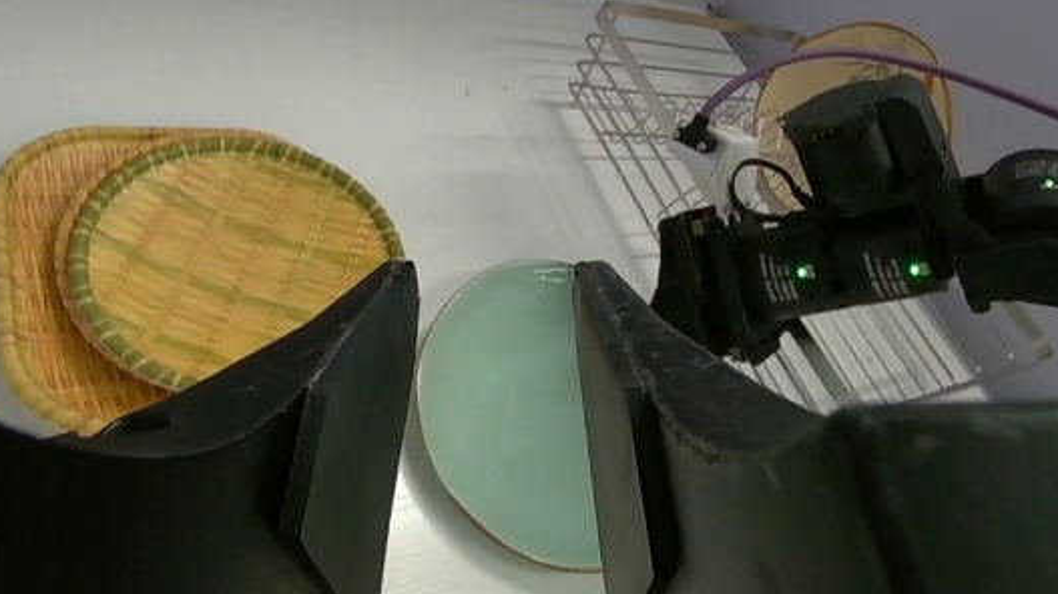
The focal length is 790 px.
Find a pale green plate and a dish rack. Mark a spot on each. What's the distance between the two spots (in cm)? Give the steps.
Pale green plate: pixel (502, 418), depth ≈ 48.9 cm
Dish rack: pixel (860, 352), depth ≈ 72.0 cm
Offset across the image ≈ 32.3 cm
Depth offset = 72.0 - 48.9 = 23.1 cm
Total distance = sqrt(offset across the image^2 + depth offset^2) = sqrt(32.3^2 + 23.1^2) = 39.7 cm
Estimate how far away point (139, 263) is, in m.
0.413
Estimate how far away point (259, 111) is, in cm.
56.1
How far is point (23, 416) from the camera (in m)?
0.365
